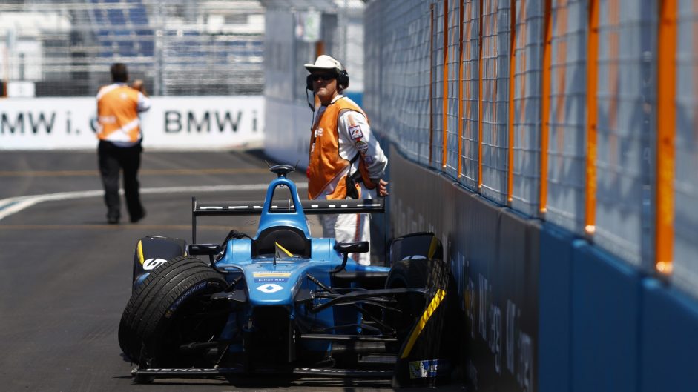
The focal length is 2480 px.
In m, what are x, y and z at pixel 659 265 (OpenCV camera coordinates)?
(0.84, 0.19, 6.70)

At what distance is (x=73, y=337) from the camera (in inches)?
632

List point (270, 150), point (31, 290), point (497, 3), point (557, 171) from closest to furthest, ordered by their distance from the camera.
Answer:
point (557, 171) → point (497, 3) → point (31, 290) → point (270, 150)

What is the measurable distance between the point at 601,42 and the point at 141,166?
4001 cm

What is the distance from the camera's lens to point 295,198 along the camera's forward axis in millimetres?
14891

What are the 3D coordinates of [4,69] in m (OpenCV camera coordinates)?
(-9.03, -3.32, 64.94)

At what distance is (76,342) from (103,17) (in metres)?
52.8

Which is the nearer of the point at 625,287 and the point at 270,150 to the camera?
the point at 625,287

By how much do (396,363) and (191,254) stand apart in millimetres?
1857

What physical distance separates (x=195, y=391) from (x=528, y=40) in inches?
134

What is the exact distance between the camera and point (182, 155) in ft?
172

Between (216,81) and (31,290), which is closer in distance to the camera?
(31,290)

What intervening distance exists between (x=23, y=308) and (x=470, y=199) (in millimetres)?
5862

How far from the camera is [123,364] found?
14359 millimetres

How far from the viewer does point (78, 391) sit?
12.9 meters

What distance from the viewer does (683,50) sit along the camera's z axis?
6176 millimetres

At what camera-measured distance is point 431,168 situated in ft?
59.3

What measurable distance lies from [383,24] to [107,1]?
136ft

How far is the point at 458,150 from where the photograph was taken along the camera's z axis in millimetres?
15148

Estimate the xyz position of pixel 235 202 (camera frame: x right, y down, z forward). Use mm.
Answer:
(-730, 43, 15953)

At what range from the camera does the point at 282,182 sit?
14852mm

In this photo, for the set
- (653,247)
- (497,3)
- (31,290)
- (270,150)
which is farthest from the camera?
(270,150)

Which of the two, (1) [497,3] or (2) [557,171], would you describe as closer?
(2) [557,171]
